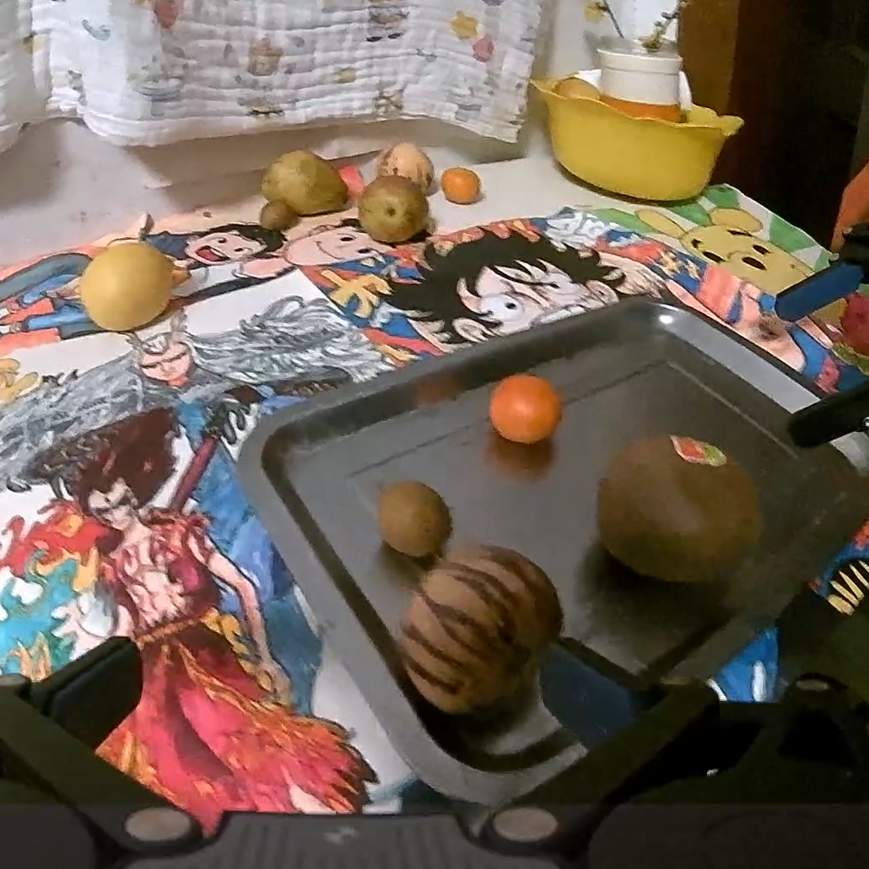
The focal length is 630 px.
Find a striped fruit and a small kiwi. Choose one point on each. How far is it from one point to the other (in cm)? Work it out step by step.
Striped fruit: pixel (479, 636), depth ≈ 16.9 cm
Small kiwi: pixel (413, 517), depth ≈ 22.8 cm
Offset in the image plane ≈ 3.3 cm
Depth offset = 22.8 − 16.9 = 5.9 cm
Distance = √(offset in the image plane² + depth offset²) = √(3.3² + 5.9²) = 6.8 cm
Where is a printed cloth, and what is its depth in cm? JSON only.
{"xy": [82, 33], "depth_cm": 30.6}
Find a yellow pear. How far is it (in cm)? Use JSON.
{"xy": [125, 282], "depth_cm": 34.7}
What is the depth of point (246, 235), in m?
0.47
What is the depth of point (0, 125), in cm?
33.8
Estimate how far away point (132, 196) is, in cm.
45.9
